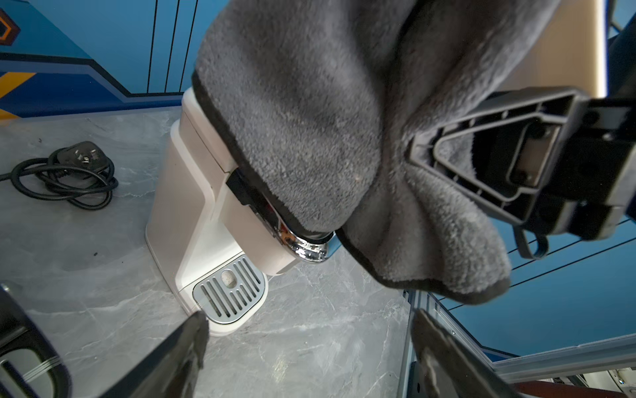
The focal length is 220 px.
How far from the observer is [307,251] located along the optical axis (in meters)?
0.179

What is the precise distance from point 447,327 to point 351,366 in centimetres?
36.0

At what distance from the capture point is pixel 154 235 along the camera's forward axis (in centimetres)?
30.1

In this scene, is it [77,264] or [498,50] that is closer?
[498,50]

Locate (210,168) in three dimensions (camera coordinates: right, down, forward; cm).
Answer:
(-9.0, -2.2, 19.9)

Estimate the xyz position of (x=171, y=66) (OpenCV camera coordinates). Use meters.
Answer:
(-0.299, -0.260, 0.477)

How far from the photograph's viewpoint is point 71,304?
0.810 ft

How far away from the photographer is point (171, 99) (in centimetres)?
52.8

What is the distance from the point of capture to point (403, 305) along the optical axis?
551 millimetres

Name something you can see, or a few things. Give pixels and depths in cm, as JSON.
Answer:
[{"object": "white coffee machine", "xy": [185, 206], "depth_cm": 22.9}]

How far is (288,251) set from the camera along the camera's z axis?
187mm

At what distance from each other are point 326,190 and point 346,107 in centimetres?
4.0

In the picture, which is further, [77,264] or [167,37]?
[167,37]

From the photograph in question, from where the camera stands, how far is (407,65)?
0.319ft

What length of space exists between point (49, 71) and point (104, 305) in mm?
341

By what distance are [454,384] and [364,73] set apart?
0.115 m

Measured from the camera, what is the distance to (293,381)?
12.68 inches

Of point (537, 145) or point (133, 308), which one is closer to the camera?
point (537, 145)
